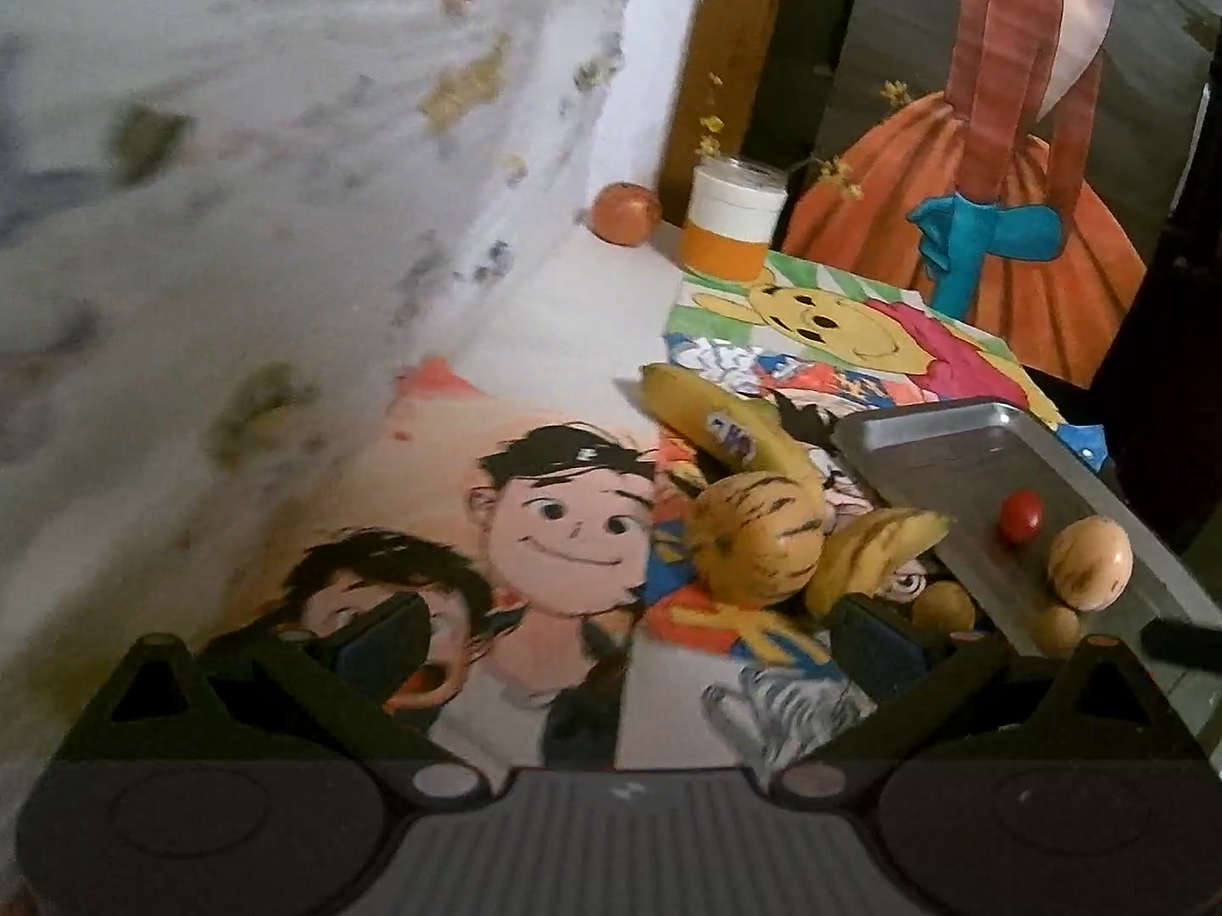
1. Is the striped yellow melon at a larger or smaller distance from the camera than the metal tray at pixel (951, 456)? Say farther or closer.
closer
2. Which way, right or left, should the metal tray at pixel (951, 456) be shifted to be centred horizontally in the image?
left
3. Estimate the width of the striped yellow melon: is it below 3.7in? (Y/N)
Y
